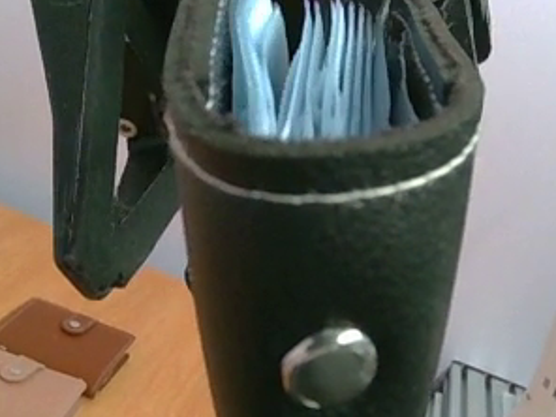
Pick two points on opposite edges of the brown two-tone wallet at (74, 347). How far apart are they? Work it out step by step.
Physical span ≈ 11.1 cm
Edge pixels: (10, 314), (119, 370)
Apparent span = √((119 - 10)² + (370 - 314)²) = 123 px
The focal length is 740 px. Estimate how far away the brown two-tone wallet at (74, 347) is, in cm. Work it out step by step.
Distance from the camera = focal length × physical span / apparent span = 740 × 11.1 / 123 = 66.8 cm
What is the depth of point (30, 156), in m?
0.86
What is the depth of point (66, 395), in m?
0.59
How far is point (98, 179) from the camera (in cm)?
14.7
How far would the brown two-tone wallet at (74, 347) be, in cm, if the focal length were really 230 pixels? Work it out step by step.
Distance from the camera = focal length × physical span / apparent span = 230 × 11.1 / 123 = 20.8 cm
